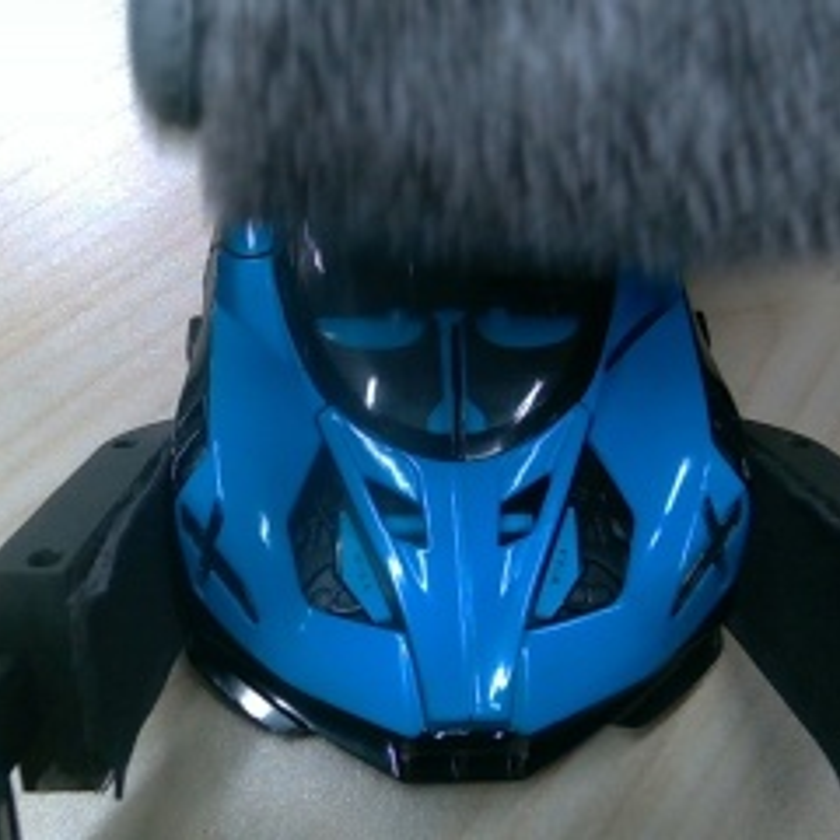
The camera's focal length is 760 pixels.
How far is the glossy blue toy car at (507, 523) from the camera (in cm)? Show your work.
Actual span ≈ 5.9 cm
Endpoints: (171, 479), (740, 555)
Span in the image = √((740 − 171)² + (555 − 479)²) = 574 px
Depth = focal length × actual span / span in the image = 760 × 5.9 / 574 = 7.8 cm
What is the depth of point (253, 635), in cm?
7.5
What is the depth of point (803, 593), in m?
0.073
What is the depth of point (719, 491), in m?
0.078
